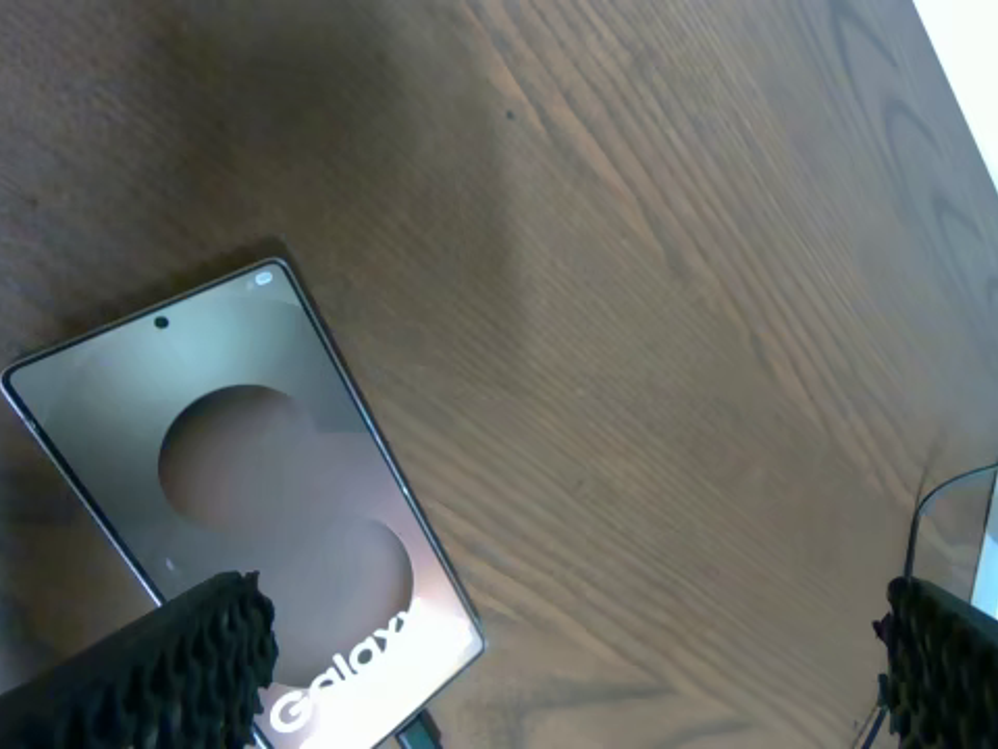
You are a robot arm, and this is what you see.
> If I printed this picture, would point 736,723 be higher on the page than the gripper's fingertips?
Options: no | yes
no
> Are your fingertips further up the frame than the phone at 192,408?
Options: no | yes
no
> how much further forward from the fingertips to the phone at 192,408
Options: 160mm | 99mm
99mm
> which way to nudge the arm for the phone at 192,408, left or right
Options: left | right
left
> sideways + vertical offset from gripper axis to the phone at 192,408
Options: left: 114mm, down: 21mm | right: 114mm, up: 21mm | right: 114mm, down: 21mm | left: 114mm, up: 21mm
left: 114mm, down: 21mm
